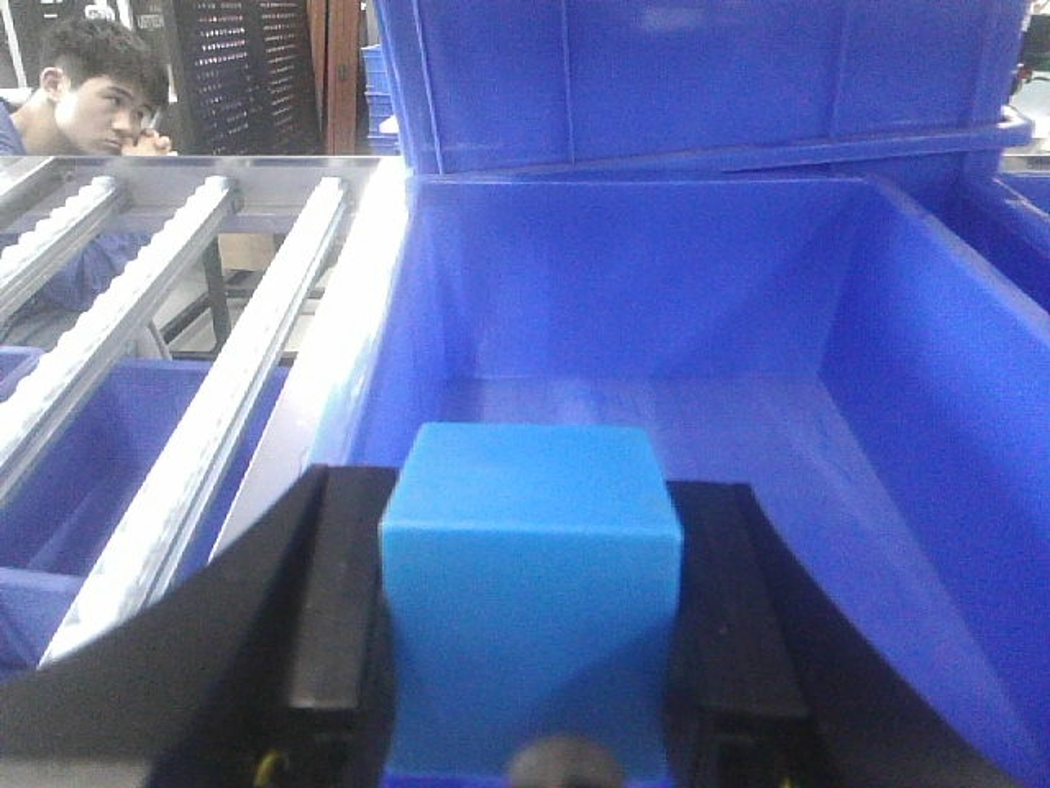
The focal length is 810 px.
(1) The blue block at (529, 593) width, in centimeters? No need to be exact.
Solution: 3
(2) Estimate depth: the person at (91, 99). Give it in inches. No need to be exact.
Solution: 55
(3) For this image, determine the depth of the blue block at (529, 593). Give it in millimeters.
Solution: 90
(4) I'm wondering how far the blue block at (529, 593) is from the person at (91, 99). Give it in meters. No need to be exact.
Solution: 1.54
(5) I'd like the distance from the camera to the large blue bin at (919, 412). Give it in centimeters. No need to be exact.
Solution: 50
